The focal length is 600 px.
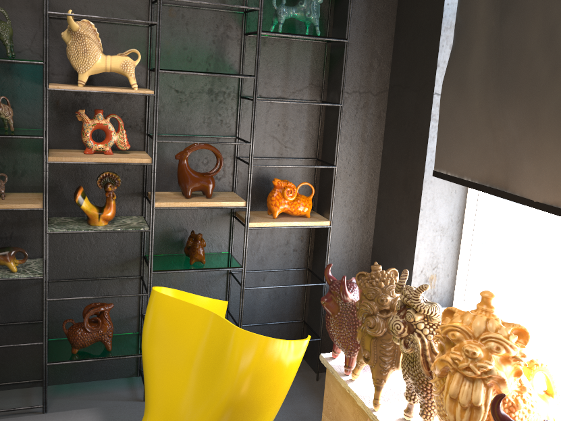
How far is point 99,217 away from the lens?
2950 mm

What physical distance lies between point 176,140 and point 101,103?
1.42 feet

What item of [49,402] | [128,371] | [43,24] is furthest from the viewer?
[128,371]

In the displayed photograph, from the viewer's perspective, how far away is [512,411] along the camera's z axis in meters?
1.73

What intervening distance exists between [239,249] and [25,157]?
1.26 m

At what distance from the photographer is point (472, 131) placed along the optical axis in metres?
2.68

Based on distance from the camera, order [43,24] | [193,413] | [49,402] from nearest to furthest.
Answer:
1. [193,413]
2. [43,24]
3. [49,402]

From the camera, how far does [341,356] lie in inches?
107

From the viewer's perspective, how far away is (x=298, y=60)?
10.9ft

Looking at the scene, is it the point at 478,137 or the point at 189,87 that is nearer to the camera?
the point at 478,137

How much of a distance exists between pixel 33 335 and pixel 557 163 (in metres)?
2.66

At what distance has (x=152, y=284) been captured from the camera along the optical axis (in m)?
3.34

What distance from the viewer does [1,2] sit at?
275cm

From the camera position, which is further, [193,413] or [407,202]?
[407,202]

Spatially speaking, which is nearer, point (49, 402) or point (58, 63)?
point (58, 63)

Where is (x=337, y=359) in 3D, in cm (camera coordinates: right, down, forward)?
(25, 66, 267)

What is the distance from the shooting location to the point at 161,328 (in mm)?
2288

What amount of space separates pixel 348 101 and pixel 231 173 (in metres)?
0.76

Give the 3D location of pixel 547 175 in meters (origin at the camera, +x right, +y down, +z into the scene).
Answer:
(1.01, -0.13, 2.28)

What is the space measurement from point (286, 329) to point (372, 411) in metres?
1.45

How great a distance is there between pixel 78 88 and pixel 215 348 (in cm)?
138

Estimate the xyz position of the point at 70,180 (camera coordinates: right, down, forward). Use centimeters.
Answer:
(-108, -16, 305)

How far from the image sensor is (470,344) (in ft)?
5.47
